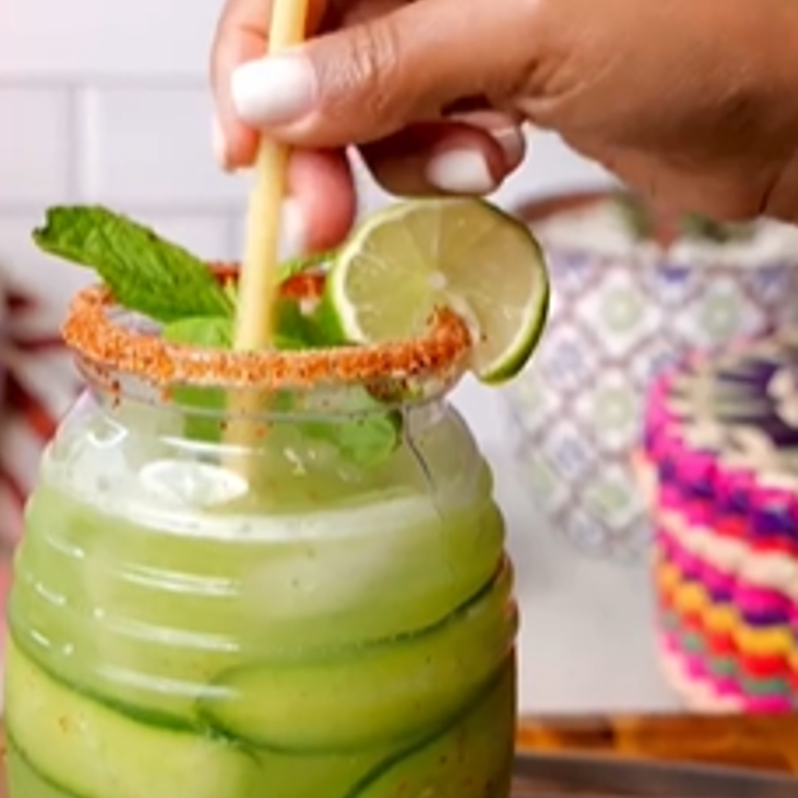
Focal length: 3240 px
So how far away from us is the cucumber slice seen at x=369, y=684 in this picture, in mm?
~527mm.
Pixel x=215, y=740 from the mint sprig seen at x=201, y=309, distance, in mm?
~76mm.
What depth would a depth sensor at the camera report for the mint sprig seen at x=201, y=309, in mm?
~551mm.
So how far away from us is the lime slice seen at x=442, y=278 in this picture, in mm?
~552mm.
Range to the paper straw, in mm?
~545mm.
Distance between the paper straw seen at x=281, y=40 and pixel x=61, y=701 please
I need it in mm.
~117mm.
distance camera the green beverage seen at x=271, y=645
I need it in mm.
~522mm.
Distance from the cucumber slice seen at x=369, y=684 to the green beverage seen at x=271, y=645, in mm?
~18mm.
